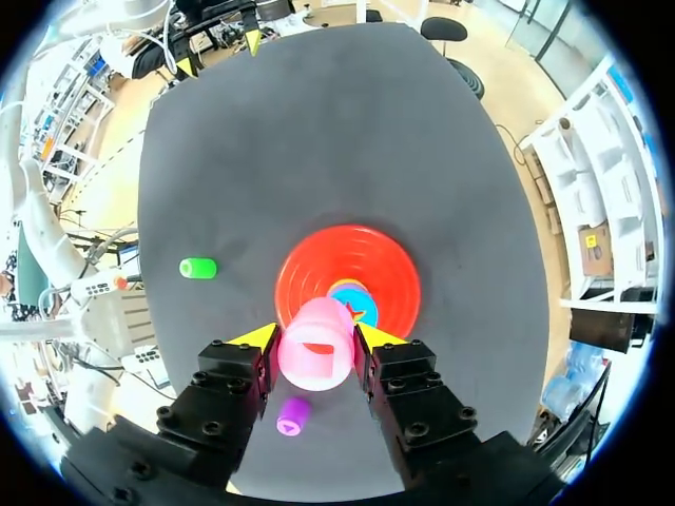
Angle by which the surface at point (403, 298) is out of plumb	88°
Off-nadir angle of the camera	6°
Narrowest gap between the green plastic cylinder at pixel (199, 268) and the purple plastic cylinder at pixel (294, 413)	19.5 cm
